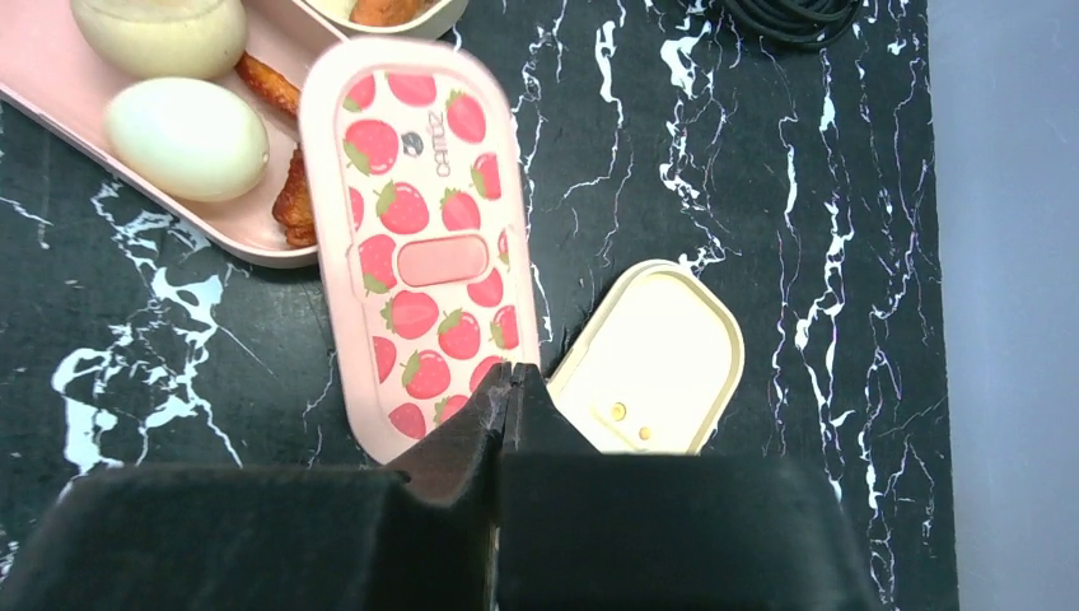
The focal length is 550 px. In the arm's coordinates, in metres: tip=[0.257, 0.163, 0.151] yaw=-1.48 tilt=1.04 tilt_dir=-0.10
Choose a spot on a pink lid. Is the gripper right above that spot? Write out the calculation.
Pink lid: pixel (410, 145)
Where the gripper would land: (439, 381)
Offset right in the picture ≈ -0.026 m
Offset up in the picture ≈ 0.075 m
Picture right, in the arm's axes = (cos(yaw), sin(yaw)) = (cos(-1.48), sin(-1.48)) = (0.091, -0.996)
Picture up, in the arm's axes = (-sin(yaw), cos(yaw)) = (0.996, 0.091)
Move = offset right · picture right + offset up · picture up = -0.026 · (0.091, -0.996) + 0.075 · (0.996, 0.091) = (0.072, 0.033) m
New position = tip + move = (0.257, 0.163) + (0.072, 0.033) = (0.329, 0.196) m
Length of the move = √(0.072² + 0.033²) = 0.079 m
Lined up (within 0.02 m)? 0.079 ≥ 0.02, so no
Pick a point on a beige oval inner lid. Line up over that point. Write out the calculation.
Beige oval inner lid: pixel (645, 378)
Where the gripper would land: (439, 381)
Offset right in the picture ≈ 0.117 m
Offset up in the picture ≈ 0.000 m
Picture right, in the arm's axes = (cos(yaw), sin(yaw)) = (cos(-1.48), sin(-1.48)) = (0.091, -0.996)
Picture up, in the arm's axes = (-sin(yaw), cos(yaw)) = (0.996, 0.091)
Move = offset right · picture right + offset up · picture up = 0.117 · (0.091, -0.996) + 0.000 · (0.996, 0.091) = (0.011, -0.117) m
New position = tip + move = (0.257, 0.163) + (0.011, -0.117) = (0.268, 0.046) m
Length of the move = √(0.011² + (-0.117)²) = 0.118 m
Lined up before the move (within 0.02 m)? 0.118 ≥ 0.02, so no
